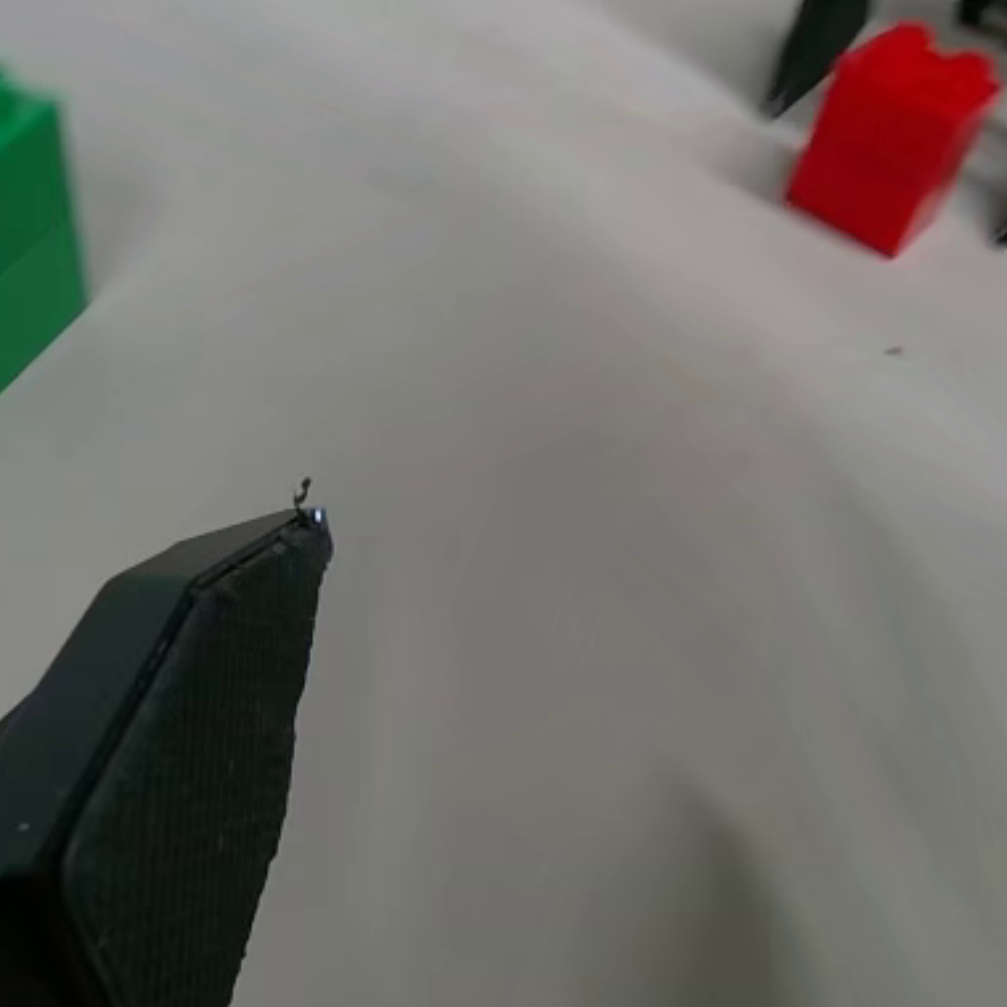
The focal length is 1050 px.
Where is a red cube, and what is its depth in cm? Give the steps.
Pixel: (904, 109)
Opposite edges: (840, 228), (933, 49)
Apparent size = √((933 − 840)² + (228 − 49)²) = 202 px
Real size ≈ 4.4 cm
Distance = focal length × real size / apparent size = 1050 × 4.4 / 202 = 22.9 cm
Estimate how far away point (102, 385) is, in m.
0.172
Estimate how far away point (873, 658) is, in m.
0.162
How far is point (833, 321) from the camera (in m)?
0.230
